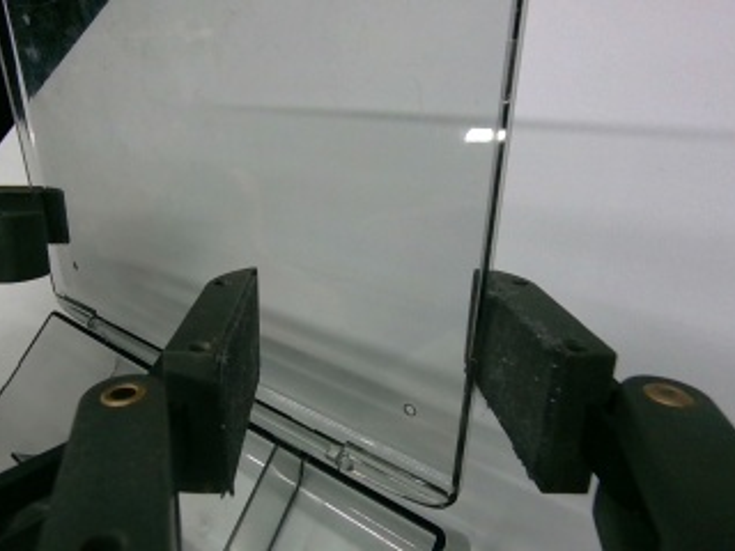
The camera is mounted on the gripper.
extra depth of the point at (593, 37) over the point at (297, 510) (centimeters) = 5.0
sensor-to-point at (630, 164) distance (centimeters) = 18.7
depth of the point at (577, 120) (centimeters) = 20.4
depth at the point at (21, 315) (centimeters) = 28.7
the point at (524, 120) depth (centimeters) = 21.4
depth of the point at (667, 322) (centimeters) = 15.9
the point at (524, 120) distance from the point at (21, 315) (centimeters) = 30.0
